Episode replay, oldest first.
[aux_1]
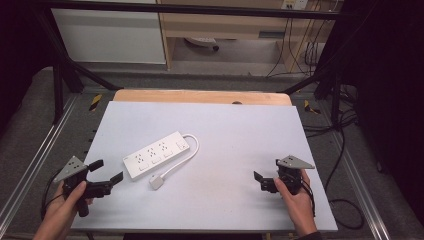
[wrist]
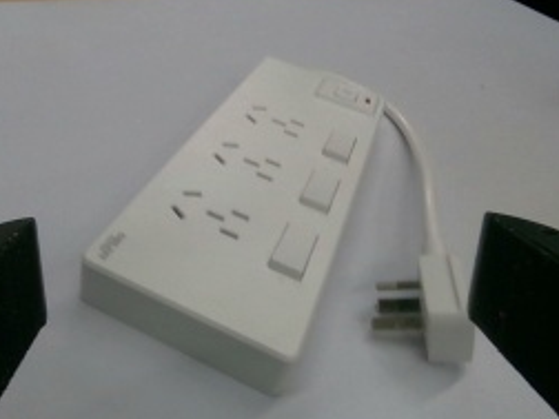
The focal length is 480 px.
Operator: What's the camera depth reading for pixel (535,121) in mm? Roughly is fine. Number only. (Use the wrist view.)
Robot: 412
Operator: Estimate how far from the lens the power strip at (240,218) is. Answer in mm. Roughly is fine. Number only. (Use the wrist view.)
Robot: 205
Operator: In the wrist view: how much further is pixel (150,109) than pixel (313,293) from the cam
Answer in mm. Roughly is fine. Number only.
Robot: 104
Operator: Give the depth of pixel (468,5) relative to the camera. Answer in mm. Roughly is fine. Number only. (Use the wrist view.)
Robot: 618
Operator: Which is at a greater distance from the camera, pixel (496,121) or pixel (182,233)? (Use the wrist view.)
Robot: pixel (496,121)
